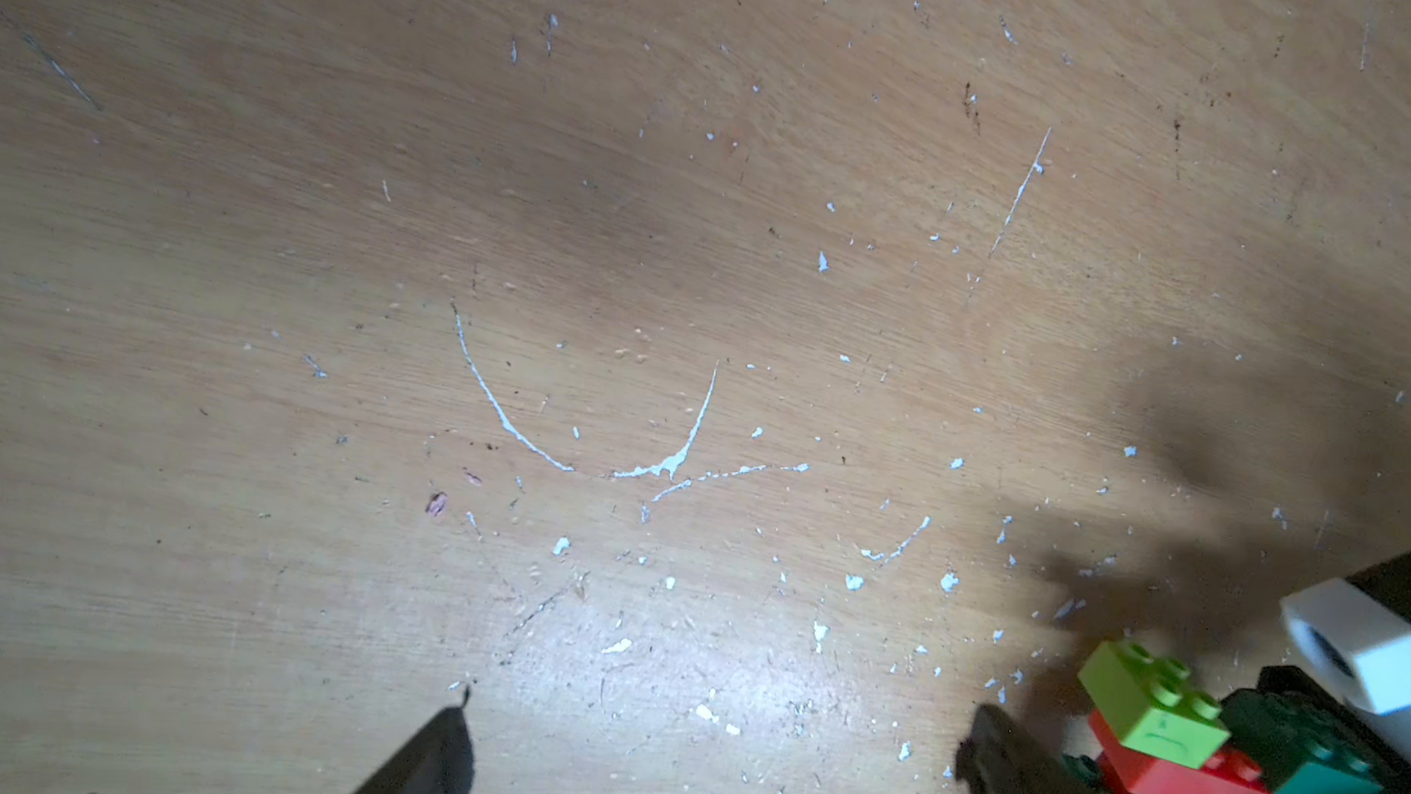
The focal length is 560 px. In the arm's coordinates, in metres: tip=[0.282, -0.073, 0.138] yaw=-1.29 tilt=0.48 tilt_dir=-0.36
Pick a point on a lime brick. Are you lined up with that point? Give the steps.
Lime brick: at (1162, 716)
Spot straight below the gripper: (601, 520)
Error right in the picture: about 0.200 m
Error up in the picture: about -0.068 m
Picture right, in the arm's axes = (cos(yaw), sin(yaw)) = (cos(-1.29), sin(-1.29)) = (0.277, -0.961)
Picture up, in the arm's axes = (-sin(yaw), cos(yaw)) = (0.961, 0.277)
Move = error right * picture right + error up * picture up = 0.200 * (0.277, -0.961) + (-0.068) * (0.961, 0.277) = (-0.010, -0.211) m
Target = tip + move = (0.282, -0.073) + (-0.010, -0.211) = (0.272, -0.284) m
Length of the move = sqrt((-0.010)^2 + (-0.211)^2) = 0.211 m
Lined up (within 0.02 m)? 0.211 >= 0.02, so no
